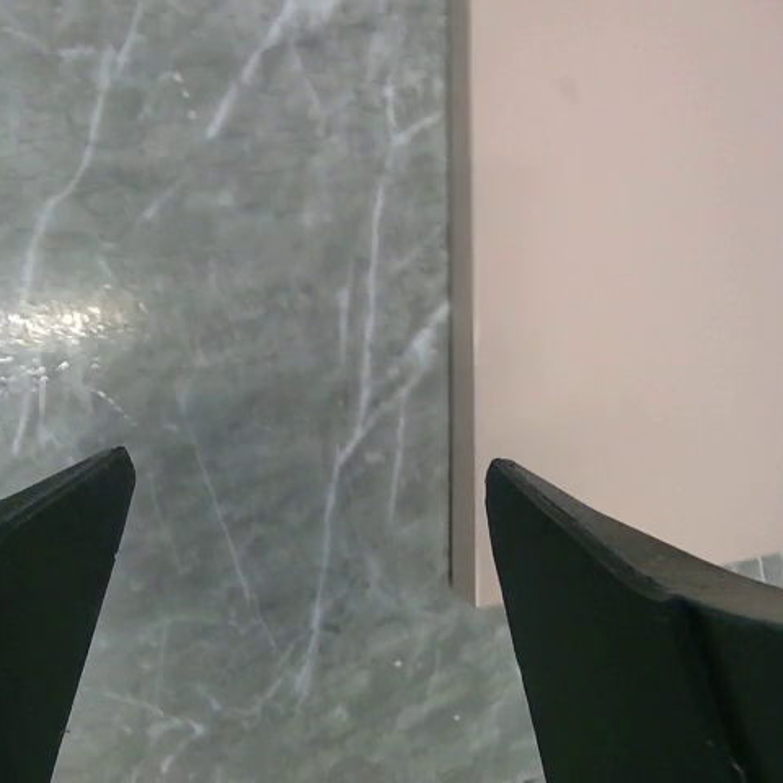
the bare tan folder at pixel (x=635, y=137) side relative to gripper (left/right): Right
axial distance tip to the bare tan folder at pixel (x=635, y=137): 228 millimeters
